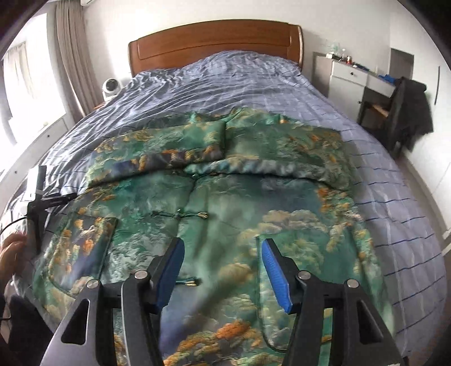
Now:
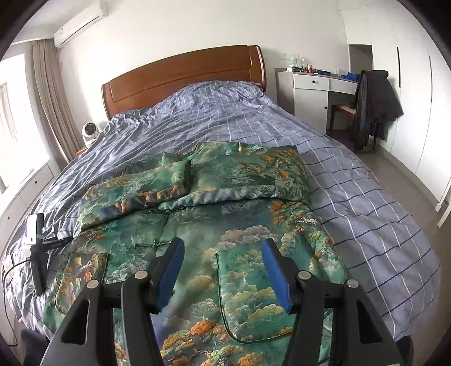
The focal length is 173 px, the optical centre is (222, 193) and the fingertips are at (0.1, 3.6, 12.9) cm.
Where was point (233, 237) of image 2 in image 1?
[278, 220]
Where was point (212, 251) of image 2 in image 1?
[251, 233]
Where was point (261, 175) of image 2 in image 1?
[309, 153]
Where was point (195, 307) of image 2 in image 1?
[226, 303]
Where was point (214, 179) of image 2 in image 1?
[256, 147]
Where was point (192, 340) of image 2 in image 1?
[217, 344]
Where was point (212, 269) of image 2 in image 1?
[251, 257]
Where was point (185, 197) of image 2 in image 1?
[220, 161]
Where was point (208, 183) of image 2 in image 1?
[248, 150]
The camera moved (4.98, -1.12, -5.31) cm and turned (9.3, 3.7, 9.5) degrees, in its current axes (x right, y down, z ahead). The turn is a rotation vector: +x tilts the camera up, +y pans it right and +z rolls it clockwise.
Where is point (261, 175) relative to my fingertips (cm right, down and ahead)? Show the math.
Same point in image 1: (309, 153)
Lens distortion: too large to triangulate
Estimated depth ≈ 35.9 cm
Right of the camera ≈ 8.2 cm
Down from the camera ≈ -3.9 cm
Offset = (right, down, depth) - fingertips = (8.2, -3.9, 35.9) - (0.1, 3.6, 12.9) = (8.1, -7.5, 23.0) cm
If I closed now, would that point be between the fingertips? no
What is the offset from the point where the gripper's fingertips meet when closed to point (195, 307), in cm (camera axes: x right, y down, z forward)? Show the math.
Same point in image 1: (226, 303)
Lens distortion: too large to triangulate
Estimated depth ≈ 18.5 cm
Right of the camera ≈ -3.5 cm
Down from the camera ≈ 14.6 cm
Offset = (right, down, depth) - fingertips = (-3.5, 14.6, 18.5) - (0.1, 3.6, 12.9) = (-3.6, 11.0, 5.6) cm
If I closed now, would that point be between the fingertips? no
